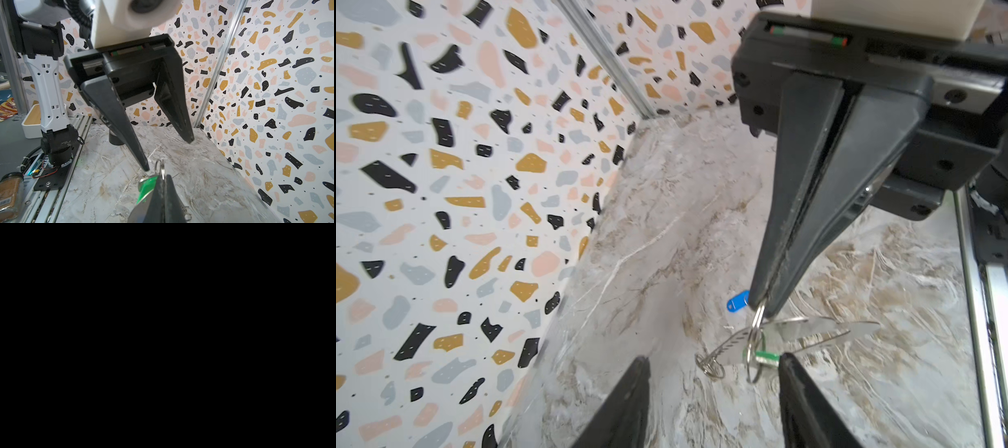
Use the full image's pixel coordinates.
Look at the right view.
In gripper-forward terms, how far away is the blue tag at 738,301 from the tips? 28.9 cm
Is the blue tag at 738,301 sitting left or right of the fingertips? Right
